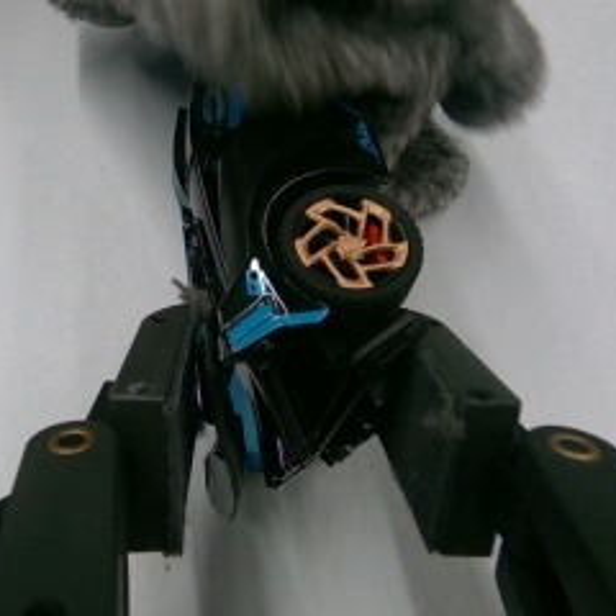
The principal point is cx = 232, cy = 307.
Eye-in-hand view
Give the toy car's coordinates in the camera frame, in millimeters, with axes x right, y down, z forward.
(10, -9, 80)
Give me the signed offset of the wheel from the camera along each of the axes x right, y down, z forward, in millimeters.
(16, -9, 80)
